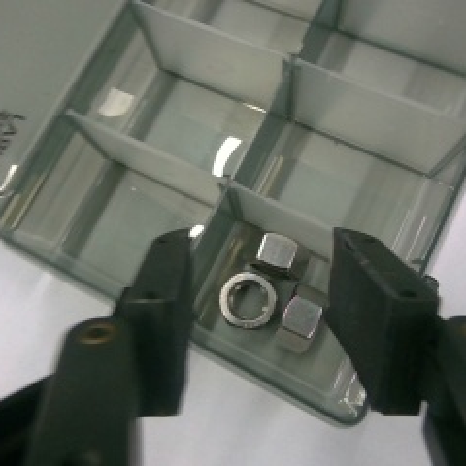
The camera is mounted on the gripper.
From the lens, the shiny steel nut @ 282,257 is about 15 cm away.
